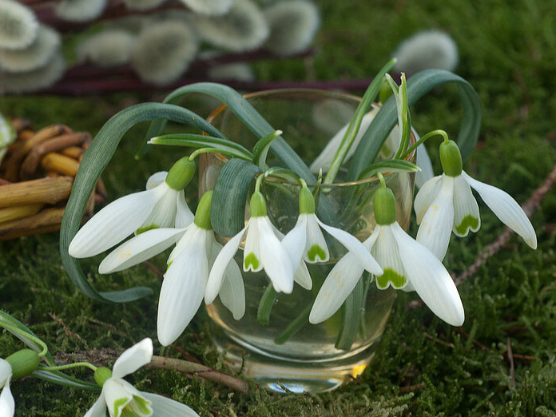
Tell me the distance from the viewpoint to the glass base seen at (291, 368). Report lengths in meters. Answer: 0.274 meters
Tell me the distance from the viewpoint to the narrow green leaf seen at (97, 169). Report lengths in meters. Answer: 0.244 meters
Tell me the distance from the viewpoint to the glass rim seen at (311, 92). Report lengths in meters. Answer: 0.276 meters
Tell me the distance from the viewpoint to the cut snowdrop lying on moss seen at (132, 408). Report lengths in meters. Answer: 0.235 meters
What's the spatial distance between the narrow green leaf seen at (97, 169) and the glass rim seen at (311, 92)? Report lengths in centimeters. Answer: 6.5 centimeters
